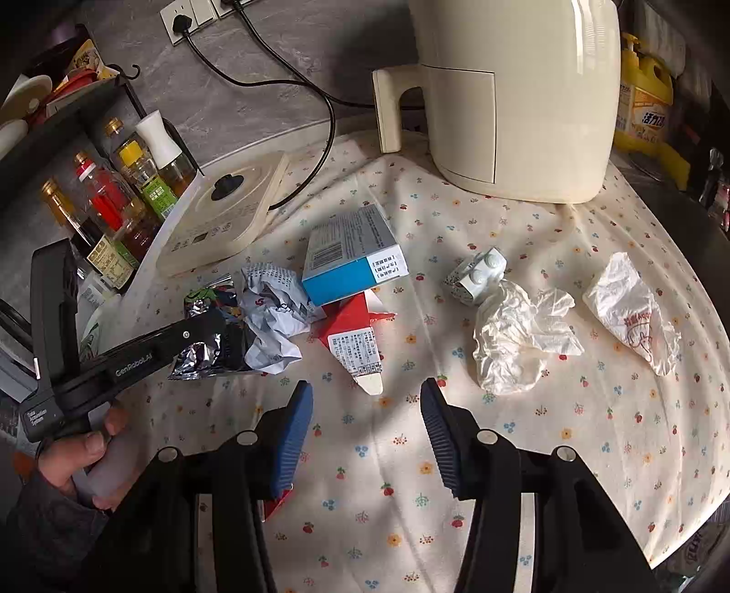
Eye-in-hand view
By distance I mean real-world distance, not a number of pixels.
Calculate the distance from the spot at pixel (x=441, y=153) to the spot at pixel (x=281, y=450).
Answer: 281 millimetres
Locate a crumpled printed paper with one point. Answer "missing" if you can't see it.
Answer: (x=271, y=314)
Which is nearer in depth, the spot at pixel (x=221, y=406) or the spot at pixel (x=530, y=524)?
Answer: the spot at pixel (x=530, y=524)
